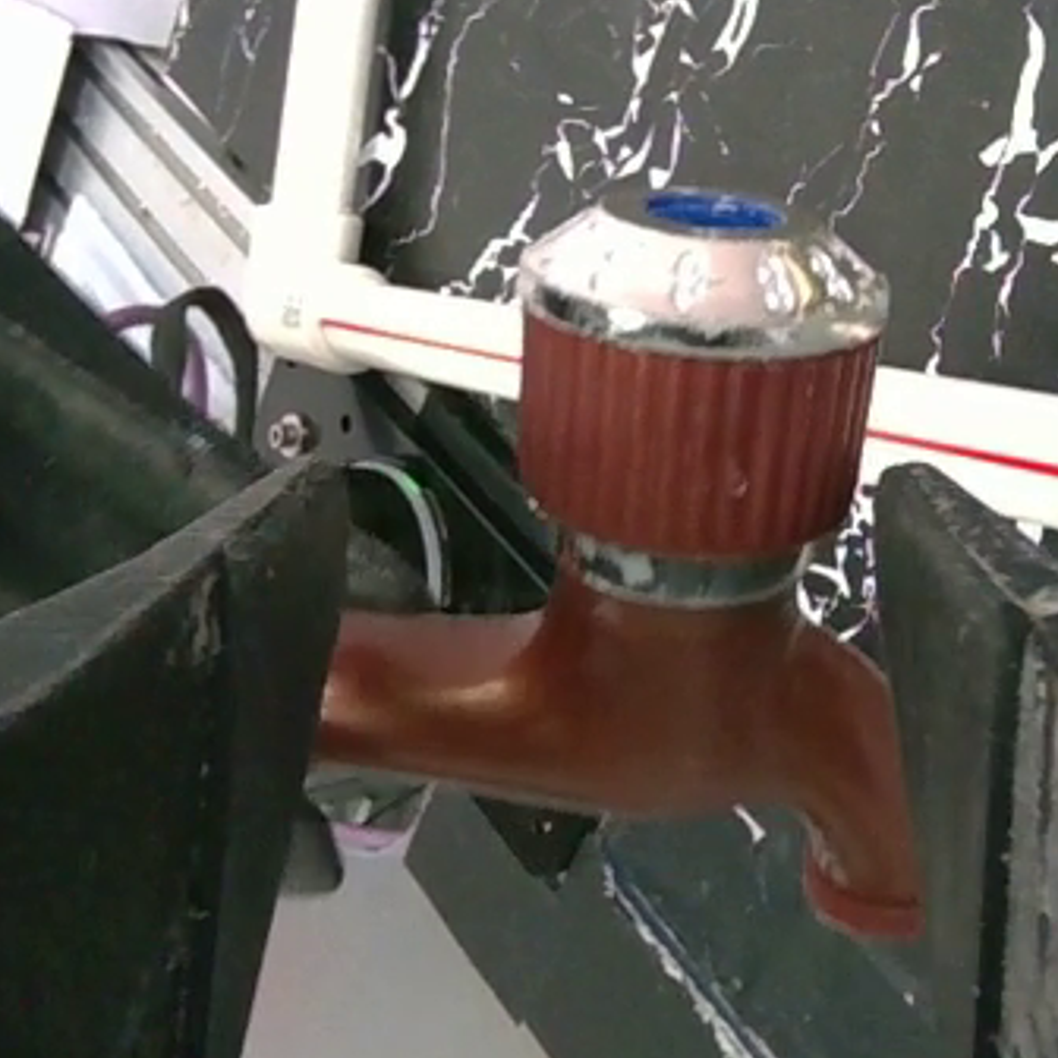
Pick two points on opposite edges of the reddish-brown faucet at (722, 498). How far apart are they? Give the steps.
Actual size ≈ 6.7 cm
Opposite edges: (619, 812), (812, 226)
Size in the image = √((812 - 619)² + (812 - 226)²) = 617 px
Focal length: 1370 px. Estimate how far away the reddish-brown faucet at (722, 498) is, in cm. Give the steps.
Depth = focal length × actual size / size in the image = 1370 × 6.7 / 617 = 14.9 cm
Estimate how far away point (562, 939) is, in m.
0.365
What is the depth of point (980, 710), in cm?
10.4
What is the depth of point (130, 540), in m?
0.159
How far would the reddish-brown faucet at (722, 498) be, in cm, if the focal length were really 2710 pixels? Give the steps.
Depth = focal length × actual size / size in the image = 2710 × 6.7 / 617 = 29.4 cm
